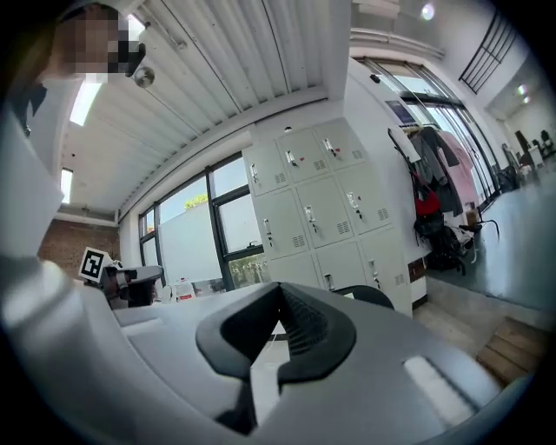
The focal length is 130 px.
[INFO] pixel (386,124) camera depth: 120 centimeters.
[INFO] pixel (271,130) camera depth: 152 centimeters.
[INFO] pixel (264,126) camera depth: 156 centimeters.
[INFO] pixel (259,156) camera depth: 95 centimeters.
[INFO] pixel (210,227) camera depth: 182 centimeters.
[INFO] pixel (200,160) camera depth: 179 centimeters.
